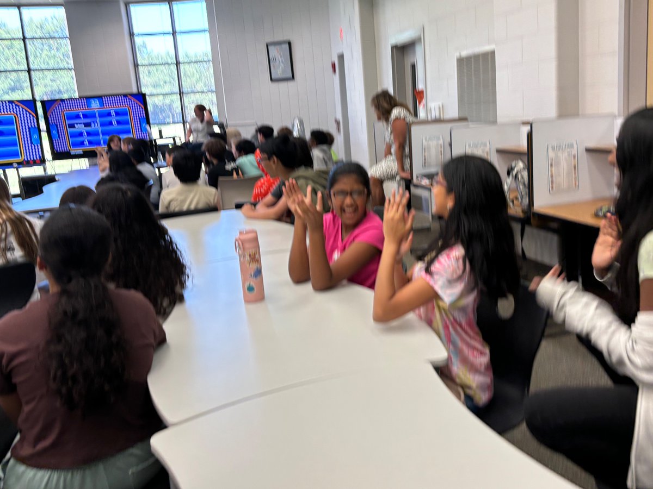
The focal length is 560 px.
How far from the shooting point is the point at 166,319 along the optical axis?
1.70m

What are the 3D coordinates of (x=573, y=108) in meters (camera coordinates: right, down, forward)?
(1.65, -0.91, 3.75)

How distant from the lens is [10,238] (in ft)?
7.89

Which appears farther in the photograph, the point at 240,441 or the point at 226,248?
the point at 226,248

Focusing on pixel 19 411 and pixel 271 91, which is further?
pixel 271 91

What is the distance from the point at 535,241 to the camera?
14.0 feet

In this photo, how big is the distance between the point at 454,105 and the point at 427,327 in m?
4.57

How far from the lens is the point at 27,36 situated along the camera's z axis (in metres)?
10.1

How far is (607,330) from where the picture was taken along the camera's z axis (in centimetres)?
124

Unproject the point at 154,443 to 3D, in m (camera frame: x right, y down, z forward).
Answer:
(-0.32, 0.37, 1.04)

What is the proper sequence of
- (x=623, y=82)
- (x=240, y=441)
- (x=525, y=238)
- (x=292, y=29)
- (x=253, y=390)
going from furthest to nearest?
(x=292, y=29) > (x=525, y=238) > (x=623, y=82) > (x=253, y=390) > (x=240, y=441)

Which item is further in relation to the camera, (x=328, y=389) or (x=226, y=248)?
(x=226, y=248)

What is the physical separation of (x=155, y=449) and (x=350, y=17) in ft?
25.6

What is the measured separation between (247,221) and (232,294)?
1397 millimetres

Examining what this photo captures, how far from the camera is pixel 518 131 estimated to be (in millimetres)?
3947

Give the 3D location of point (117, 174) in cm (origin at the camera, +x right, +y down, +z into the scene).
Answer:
(-146, -49, 393)

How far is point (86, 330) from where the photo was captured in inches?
45.9

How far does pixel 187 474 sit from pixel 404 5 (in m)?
6.48

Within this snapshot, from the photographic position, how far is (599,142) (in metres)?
3.31

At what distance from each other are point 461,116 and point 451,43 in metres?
0.75

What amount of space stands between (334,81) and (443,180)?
27.7 ft

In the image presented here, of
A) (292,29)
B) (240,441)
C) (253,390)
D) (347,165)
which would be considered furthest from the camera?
(292,29)

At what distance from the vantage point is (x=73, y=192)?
2.81m
